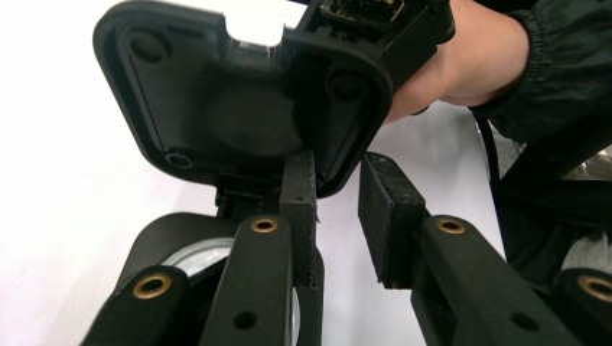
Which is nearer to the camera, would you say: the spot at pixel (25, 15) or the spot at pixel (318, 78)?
the spot at pixel (318, 78)
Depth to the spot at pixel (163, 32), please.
7.0 cm
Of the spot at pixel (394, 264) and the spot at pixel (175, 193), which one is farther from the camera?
the spot at pixel (175, 193)
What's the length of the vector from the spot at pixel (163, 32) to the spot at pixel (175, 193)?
16.4 cm
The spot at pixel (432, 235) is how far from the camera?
6.8 cm
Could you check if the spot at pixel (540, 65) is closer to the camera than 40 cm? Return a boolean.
true
